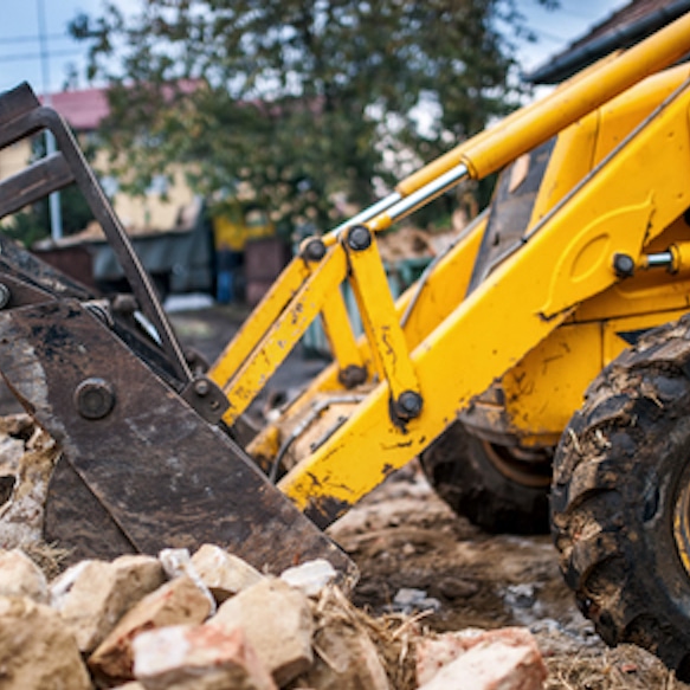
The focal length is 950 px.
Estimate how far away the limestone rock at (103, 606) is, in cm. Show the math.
Edge pixels: (75, 638), (157, 559)
True size ≈ 27.8 cm
Apparent size = √((157 − 75)² + (638 − 559)²) = 114 px
Depth = focal length × true size ÷ apparent size = 950 × 27.8 ÷ 114 = 231.7 cm
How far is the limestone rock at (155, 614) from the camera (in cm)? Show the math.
Edge pixels: (92, 674), (202, 586)
True size ≈ 32.6 cm
Apparent size = √((202 − 92)² + (674 − 586)²) = 141 px
Depth = focal length × true size ÷ apparent size = 950 × 32.6 ÷ 141 = 219.6 cm
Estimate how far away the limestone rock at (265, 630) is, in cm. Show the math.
Edge pixels: (230, 597), (308, 668)
True size ≈ 24.7 cm
Apparent size = √((308 − 230)² + (668 − 597)²) = 105 px
Depth = focal length × true size ÷ apparent size = 950 × 24.7 ÷ 105 = 223.5 cm
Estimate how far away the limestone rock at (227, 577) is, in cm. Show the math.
Edge pixels: (203, 544), (237, 593)
True size ≈ 15.6 cm
Apparent size = √((237 − 203)² + (593 − 544)²) = 60 px
Depth = focal length × true size ÷ apparent size = 950 × 15.6 ÷ 60 = 247.0 cm
